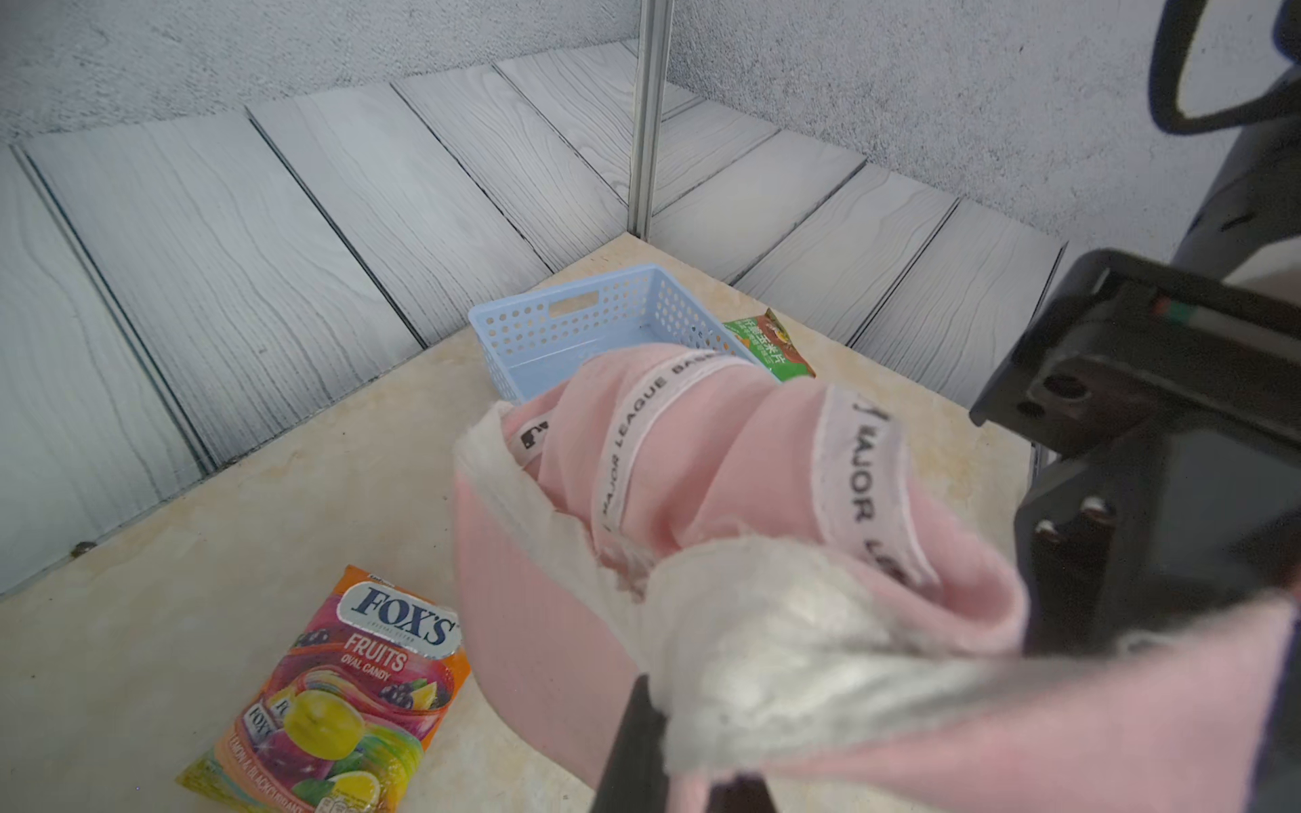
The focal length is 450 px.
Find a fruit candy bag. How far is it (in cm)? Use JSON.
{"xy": [338, 690], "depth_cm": 30.3}
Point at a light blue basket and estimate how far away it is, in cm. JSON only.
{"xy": [564, 330], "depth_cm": 56.6}
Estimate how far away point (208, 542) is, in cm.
37.2
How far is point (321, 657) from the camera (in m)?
0.312
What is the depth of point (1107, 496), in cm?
10.3
